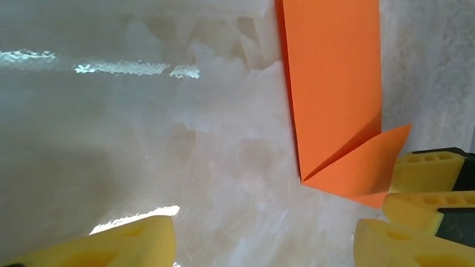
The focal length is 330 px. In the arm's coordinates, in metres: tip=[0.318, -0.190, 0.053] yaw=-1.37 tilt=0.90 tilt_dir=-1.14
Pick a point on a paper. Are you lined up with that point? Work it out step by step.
Paper: pixel (334, 69)
Going straight down, the gripper lands at: (182, 191)
Offset right in the picture ≈ 0.100 m
Offset up in the picture ≈ 0.034 m
Picture right, in the arm's axes = (cos(yaw), sin(yaw)) = (cos(-1.37), sin(-1.37)) = (0.199, -0.980)
Picture up, in the arm's axes = (-sin(yaw), cos(yaw)) = (0.980, 0.199)
Move = offset right × picture right + offset up × picture up = 0.100 × (0.199, -0.980) + 0.034 × (0.980, 0.199) = (0.053, -0.091) m
New position = tip + move = (0.318, -0.190) + (0.053, -0.091) = (0.371, -0.281) m
Length of the move = √(0.053² + (-0.091)²) = 0.105 m
Lined up (within 0.02 m)? 0.105 ≥ 0.02, so no
